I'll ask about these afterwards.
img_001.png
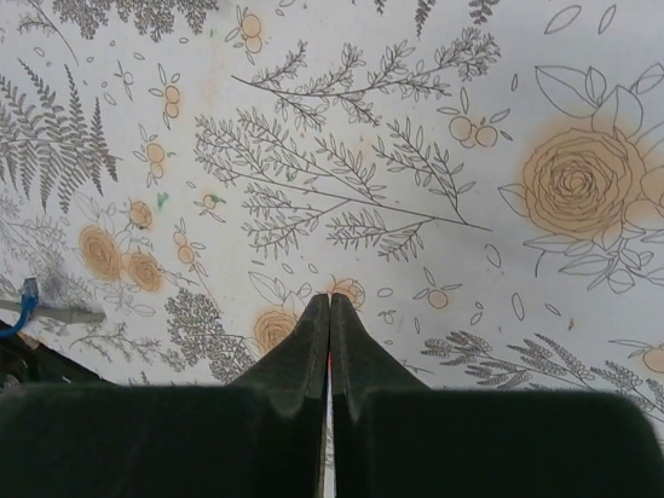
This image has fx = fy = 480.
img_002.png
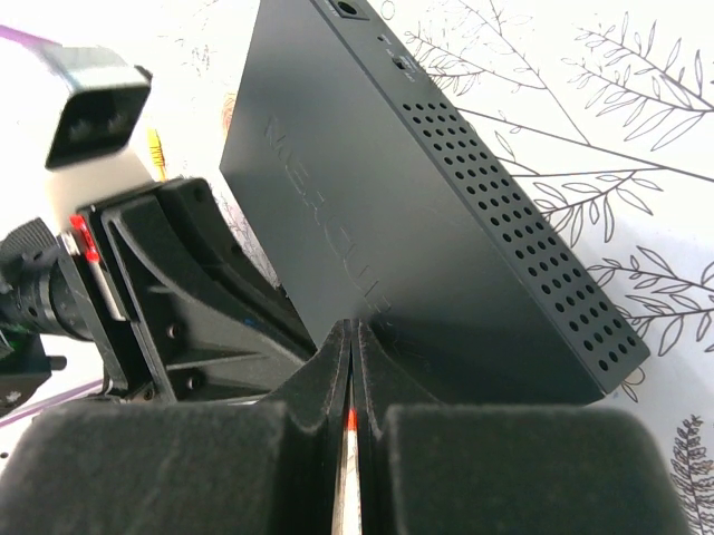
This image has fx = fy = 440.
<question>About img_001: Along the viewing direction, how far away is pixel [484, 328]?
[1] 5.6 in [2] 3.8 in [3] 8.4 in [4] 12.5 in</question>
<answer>[3] 8.4 in</answer>
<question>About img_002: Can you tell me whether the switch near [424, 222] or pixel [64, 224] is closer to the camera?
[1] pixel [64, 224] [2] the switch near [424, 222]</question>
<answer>[2] the switch near [424, 222]</answer>
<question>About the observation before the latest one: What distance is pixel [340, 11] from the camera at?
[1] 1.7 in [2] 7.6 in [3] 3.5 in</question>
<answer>[2] 7.6 in</answer>
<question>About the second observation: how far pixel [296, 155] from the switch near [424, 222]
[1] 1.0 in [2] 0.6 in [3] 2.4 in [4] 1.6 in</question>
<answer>[3] 2.4 in</answer>
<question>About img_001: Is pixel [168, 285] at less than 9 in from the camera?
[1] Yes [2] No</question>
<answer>[2] No</answer>
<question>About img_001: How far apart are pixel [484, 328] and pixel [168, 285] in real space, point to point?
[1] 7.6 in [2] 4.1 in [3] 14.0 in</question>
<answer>[1] 7.6 in</answer>
